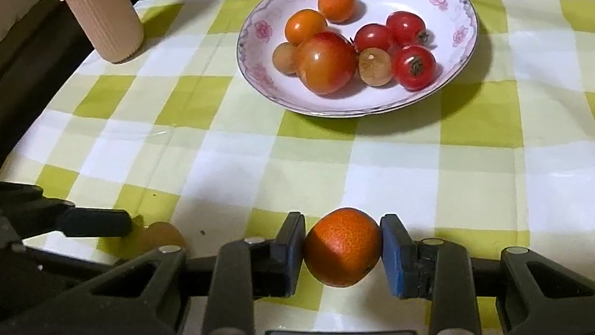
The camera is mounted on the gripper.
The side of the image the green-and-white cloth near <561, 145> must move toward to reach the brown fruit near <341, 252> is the left.
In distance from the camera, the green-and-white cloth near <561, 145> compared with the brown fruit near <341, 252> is farther.
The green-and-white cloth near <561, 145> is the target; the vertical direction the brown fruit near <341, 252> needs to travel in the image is up.
